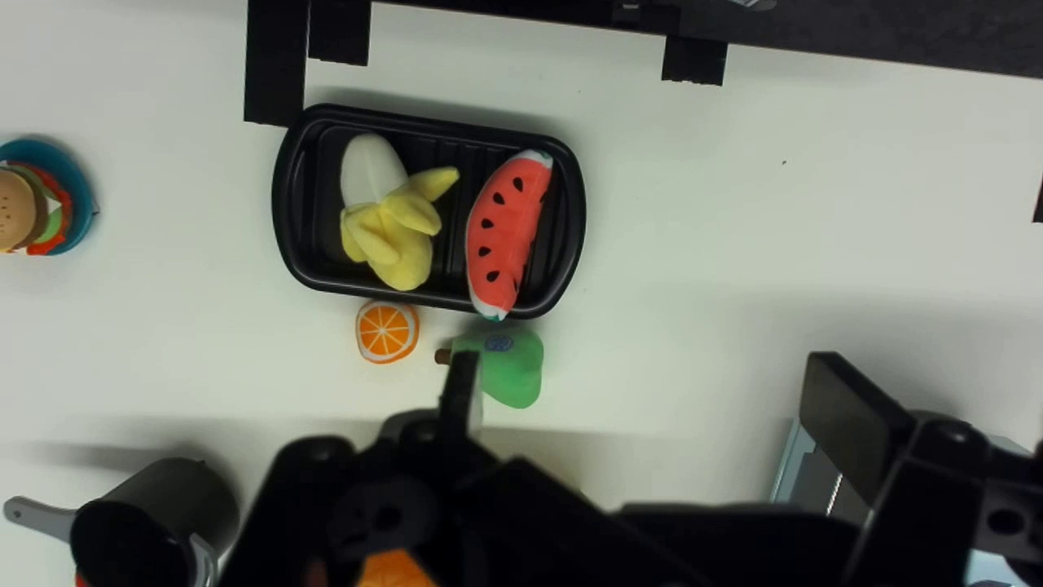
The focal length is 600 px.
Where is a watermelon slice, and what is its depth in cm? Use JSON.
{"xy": [508, 232], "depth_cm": 46.8}
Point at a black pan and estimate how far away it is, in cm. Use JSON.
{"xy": [449, 253], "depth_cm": 52.2}
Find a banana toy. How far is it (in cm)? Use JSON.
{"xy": [386, 219], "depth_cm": 46.7}
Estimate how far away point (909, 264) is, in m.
0.518
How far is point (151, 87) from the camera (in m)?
0.501
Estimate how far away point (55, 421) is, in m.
0.576
